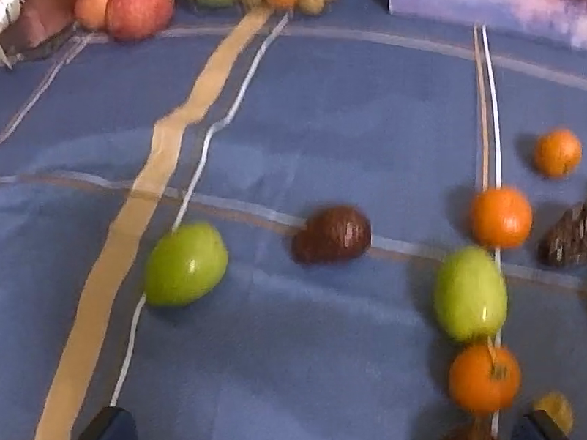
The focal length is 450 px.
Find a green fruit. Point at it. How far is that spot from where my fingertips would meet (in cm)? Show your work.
Where the fingertips would meet: at (318, 395), depth ≈ 13.1 cm
Green fruit: at (187, 265), depth ≈ 22.7 cm
Ahead = object depth − fingertip depth = 22.7 − 13.1 = 9.6 cm
Right of the fingertips ≈ -6.8 cm
Down from the fingertips ≈ -4.1 cm
Total distance = √(ahead² + right² + down²) = √(9.6² + (-6.8)² + (-4.1)²) = 12.5 cm
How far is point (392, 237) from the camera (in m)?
0.26
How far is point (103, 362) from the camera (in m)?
0.23
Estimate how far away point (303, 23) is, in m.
0.39
